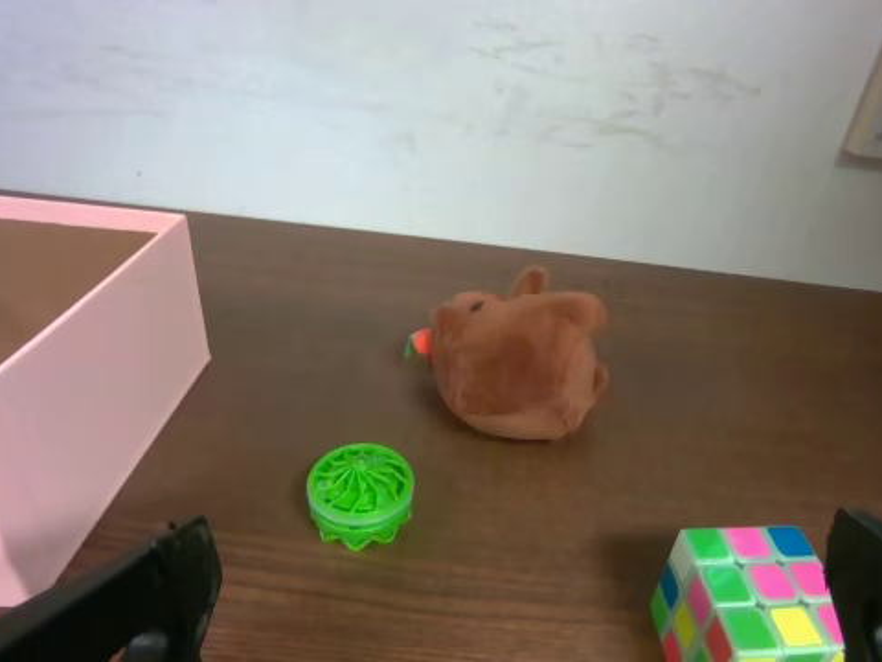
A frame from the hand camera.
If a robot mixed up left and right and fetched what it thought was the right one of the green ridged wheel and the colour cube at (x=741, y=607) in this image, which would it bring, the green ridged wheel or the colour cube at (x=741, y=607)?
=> The green ridged wheel.
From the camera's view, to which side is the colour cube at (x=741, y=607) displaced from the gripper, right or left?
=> Right.
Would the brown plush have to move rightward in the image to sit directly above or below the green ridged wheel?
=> No.
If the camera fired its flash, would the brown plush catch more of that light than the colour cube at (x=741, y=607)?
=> No.
